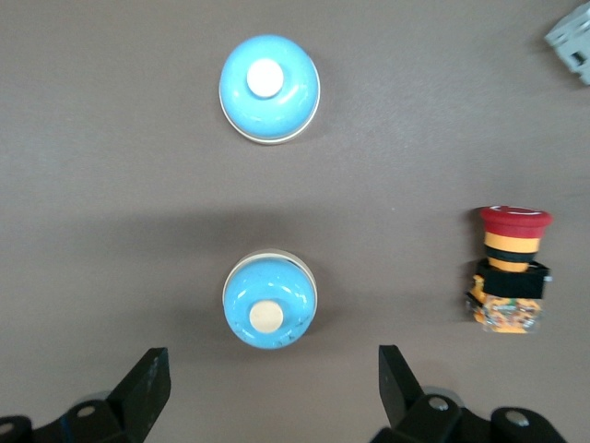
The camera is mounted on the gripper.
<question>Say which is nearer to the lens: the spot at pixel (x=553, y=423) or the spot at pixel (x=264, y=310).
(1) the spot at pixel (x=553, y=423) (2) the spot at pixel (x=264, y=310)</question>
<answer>(2)</answer>
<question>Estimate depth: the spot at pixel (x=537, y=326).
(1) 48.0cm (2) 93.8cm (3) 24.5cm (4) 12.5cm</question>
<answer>(3)</answer>
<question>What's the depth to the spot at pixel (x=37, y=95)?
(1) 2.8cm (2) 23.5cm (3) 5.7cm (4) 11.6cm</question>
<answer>(2)</answer>
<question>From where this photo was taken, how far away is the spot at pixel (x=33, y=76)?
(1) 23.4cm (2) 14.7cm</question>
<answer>(1)</answer>
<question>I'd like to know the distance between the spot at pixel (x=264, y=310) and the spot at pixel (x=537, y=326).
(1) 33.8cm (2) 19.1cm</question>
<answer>(2)</answer>
